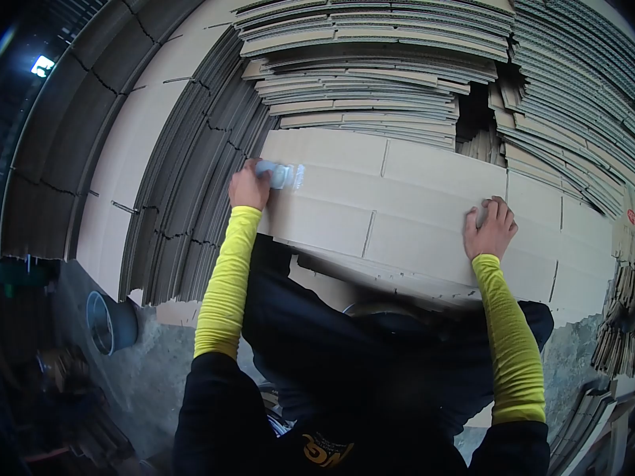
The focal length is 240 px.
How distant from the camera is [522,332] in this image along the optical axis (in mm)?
232

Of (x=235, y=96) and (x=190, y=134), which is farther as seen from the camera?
(x=235, y=96)

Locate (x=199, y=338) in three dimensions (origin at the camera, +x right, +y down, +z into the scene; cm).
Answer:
(-19.8, 16.6, 34.9)

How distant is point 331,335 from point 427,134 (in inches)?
21.46

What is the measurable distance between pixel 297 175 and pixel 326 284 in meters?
0.508

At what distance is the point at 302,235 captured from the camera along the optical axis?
532mm

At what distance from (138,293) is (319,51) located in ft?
2.136

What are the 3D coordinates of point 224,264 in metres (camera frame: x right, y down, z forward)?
(-0.164, 0.046, 0.409)

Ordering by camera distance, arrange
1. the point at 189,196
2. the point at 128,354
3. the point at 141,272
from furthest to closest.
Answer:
the point at 128,354 → the point at 189,196 → the point at 141,272

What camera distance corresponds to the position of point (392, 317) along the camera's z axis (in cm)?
53.9

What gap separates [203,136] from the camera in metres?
0.515

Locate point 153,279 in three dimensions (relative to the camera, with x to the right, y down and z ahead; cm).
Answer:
(-39.4, 9.6, 48.4)

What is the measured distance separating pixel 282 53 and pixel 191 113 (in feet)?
0.761

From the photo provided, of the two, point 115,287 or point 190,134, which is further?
point 190,134

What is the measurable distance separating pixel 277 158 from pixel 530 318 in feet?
2.406

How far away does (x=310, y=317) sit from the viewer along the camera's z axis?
451mm

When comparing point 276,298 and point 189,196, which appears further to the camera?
point 189,196

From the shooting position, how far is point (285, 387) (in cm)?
44.8

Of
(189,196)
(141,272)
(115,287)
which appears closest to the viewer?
(115,287)

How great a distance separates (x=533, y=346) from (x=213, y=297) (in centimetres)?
50.3

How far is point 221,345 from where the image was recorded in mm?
345

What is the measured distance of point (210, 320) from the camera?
0.358 metres

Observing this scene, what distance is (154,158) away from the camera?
1.238 ft
